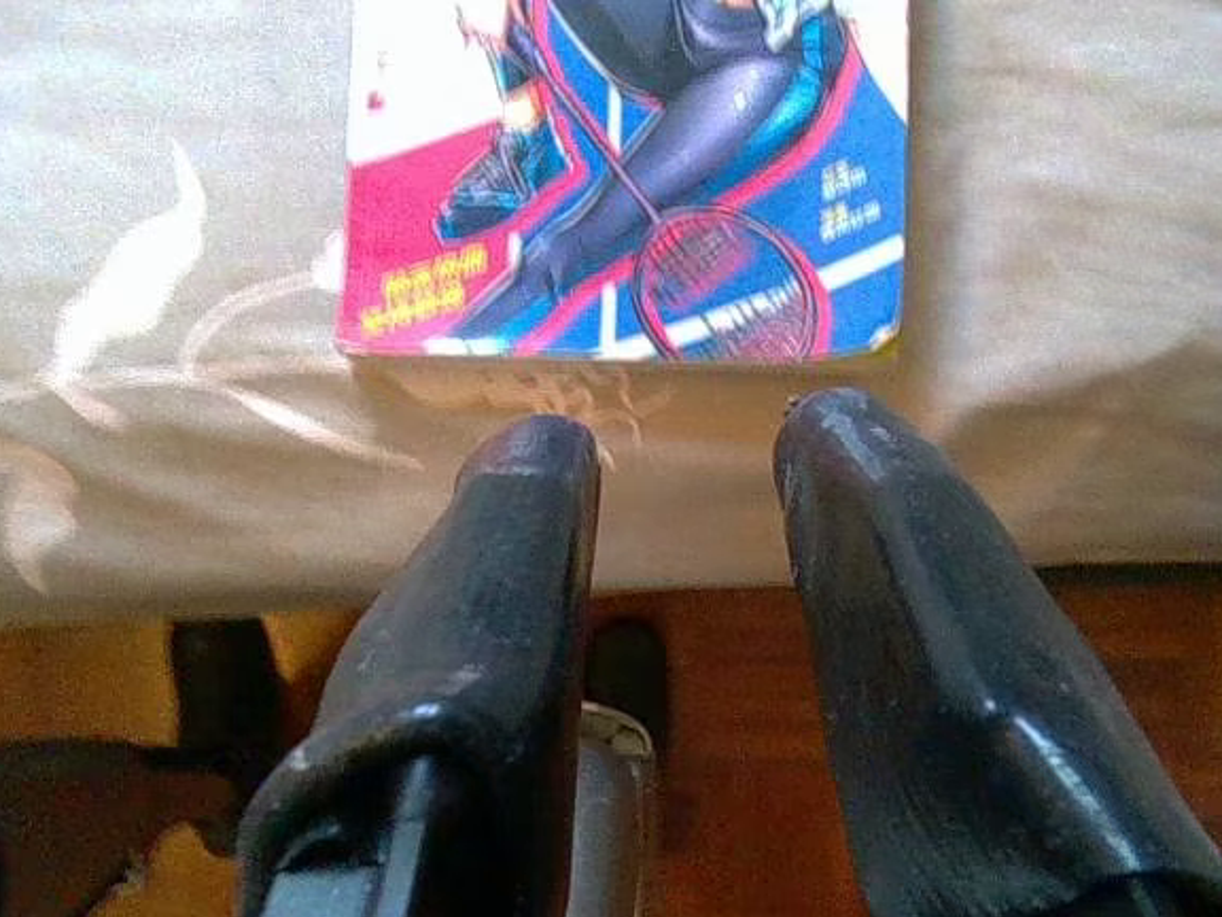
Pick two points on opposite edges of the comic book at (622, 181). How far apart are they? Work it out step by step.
Actual span: about 14.9 cm
Endpoints: (348, 181), (904, 181)
Span in the image = 904 - 348 = 556 px
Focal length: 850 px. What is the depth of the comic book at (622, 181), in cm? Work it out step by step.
Depth = focal length * actual span / span in the image = 850 * 14.9 / 556 = 22.8 cm
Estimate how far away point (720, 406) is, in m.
0.235
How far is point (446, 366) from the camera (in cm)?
23.0
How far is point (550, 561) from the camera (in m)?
0.067
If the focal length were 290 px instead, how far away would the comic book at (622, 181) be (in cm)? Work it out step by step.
Depth = focal length * actual span / span in the image = 290 * 14.9 / 556 = 7.8 cm
